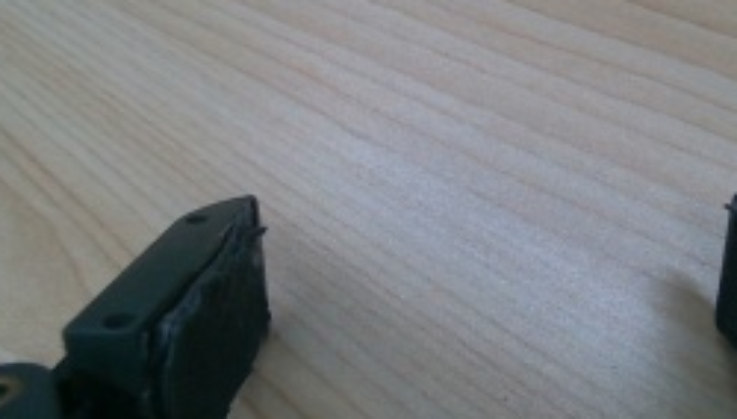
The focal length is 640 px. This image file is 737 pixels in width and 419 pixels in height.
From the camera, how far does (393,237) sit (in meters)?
0.113

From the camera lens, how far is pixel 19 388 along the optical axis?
6.3 centimetres

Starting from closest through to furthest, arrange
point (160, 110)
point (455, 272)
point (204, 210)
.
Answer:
point (204, 210)
point (455, 272)
point (160, 110)

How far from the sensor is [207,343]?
0.073m

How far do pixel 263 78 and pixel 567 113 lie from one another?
6.1 cm

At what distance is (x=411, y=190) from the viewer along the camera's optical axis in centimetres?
11.7

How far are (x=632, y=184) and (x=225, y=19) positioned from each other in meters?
0.092

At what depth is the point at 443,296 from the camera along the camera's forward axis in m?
0.107

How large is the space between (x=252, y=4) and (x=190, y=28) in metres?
0.014

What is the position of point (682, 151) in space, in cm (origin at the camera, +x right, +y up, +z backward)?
(6.0, 1.1, -11.5)

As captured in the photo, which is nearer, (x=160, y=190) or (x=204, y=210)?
(x=204, y=210)

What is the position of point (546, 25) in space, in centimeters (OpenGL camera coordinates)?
(3.8, 3.9, -13.2)

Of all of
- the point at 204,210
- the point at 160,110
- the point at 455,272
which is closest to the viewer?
the point at 204,210

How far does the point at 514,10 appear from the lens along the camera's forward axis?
0.135 m

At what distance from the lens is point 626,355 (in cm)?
10.0

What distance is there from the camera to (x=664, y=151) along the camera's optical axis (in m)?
0.116

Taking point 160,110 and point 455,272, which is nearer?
point 455,272

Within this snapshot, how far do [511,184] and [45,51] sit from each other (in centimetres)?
10.1

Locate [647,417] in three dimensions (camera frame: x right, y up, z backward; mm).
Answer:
(43, -32, -95)

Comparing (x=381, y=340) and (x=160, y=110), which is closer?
(x=381, y=340)

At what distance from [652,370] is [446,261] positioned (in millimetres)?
38

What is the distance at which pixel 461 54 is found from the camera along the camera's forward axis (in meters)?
0.131
